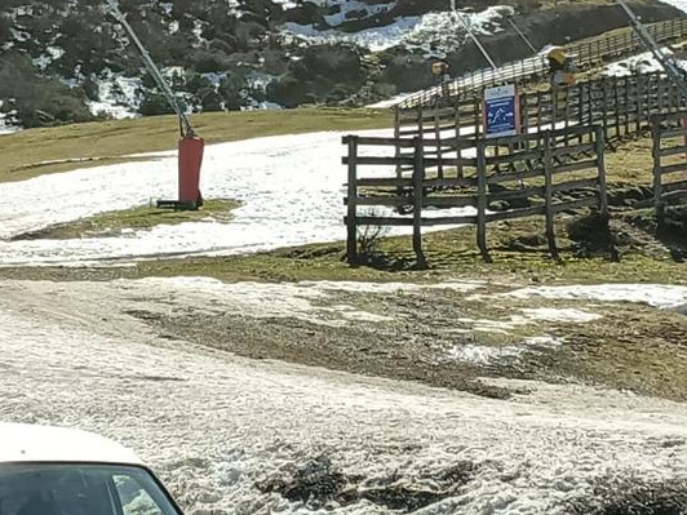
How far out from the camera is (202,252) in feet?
94.3

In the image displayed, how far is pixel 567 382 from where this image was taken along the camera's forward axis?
1582cm

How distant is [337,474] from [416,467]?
0.51 m

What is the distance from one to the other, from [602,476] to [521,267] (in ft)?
53.5

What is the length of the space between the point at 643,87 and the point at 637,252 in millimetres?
22292

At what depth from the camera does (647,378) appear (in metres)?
16.1

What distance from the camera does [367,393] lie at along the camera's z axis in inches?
557

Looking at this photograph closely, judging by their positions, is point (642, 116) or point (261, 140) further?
point (261, 140)

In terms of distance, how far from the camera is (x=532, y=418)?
1194 centimetres

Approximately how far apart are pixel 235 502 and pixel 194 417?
218 cm

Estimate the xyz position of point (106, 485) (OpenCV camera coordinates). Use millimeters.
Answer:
(-998, 963, 6437)

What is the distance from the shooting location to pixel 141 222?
33.0 metres

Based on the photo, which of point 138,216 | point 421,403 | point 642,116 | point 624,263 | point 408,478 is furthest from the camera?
point 642,116

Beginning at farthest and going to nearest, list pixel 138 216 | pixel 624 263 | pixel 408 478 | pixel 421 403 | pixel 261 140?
pixel 261 140
pixel 138 216
pixel 624 263
pixel 421 403
pixel 408 478

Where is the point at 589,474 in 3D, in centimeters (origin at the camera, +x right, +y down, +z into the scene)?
(142, 126, 887)

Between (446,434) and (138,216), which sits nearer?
(446,434)

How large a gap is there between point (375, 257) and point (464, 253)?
1.56 m

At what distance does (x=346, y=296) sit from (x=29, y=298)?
439 centimetres

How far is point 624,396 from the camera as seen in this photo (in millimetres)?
15030

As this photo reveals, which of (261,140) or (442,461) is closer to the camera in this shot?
(442,461)

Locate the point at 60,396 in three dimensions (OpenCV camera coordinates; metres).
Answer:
(-2.37, 1.17, 12.78)

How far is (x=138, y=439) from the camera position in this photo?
11174 millimetres

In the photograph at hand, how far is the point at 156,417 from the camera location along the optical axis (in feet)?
38.8
